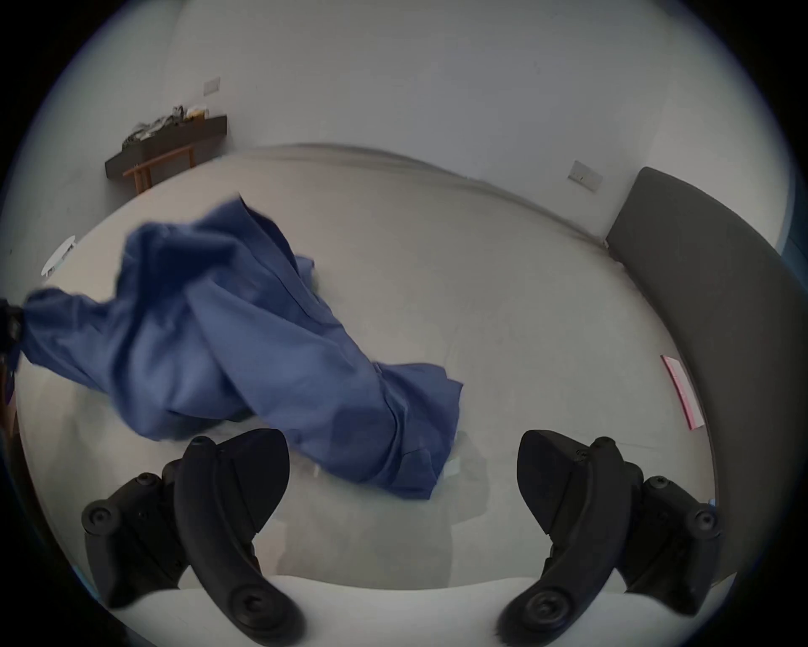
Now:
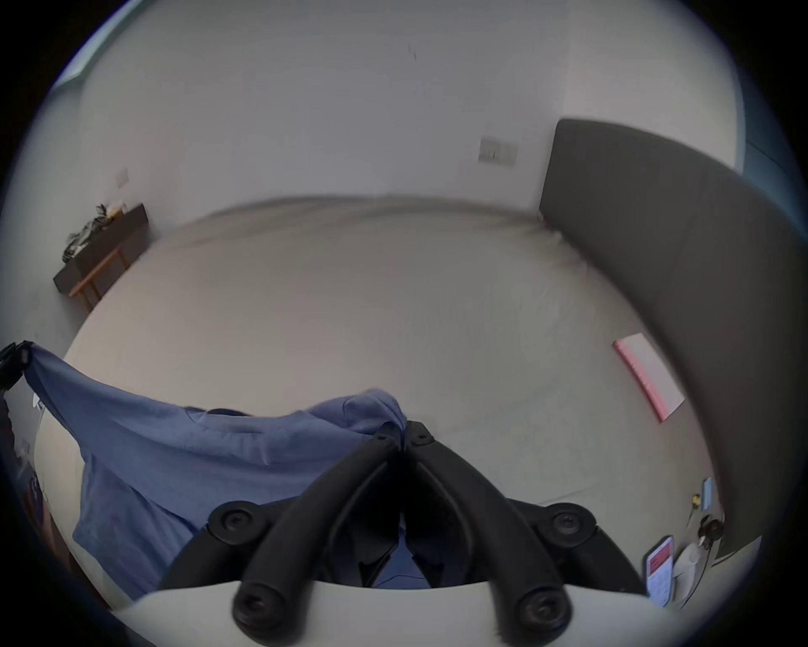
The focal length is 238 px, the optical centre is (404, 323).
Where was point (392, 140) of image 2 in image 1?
[498, 133]
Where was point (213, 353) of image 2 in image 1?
[321, 237]
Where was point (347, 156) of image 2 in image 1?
[454, 132]
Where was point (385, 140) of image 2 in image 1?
[492, 131]
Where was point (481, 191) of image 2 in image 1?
[561, 206]
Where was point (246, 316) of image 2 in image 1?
[361, 220]
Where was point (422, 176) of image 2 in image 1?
[515, 174]
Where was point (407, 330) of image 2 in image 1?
[522, 280]
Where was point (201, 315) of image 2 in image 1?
[302, 207]
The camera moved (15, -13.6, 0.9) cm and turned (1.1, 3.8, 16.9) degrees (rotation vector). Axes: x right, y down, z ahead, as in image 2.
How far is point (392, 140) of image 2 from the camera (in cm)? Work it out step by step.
Match in image 1: (498, 133)
Lens distortion: too large to triangulate
Estimated depth ≈ 78.5 cm
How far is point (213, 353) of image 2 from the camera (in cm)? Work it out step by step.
Match in image 1: (321, 237)
Lens distortion: too large to triangulate
Estimated depth ≈ 33.5 cm
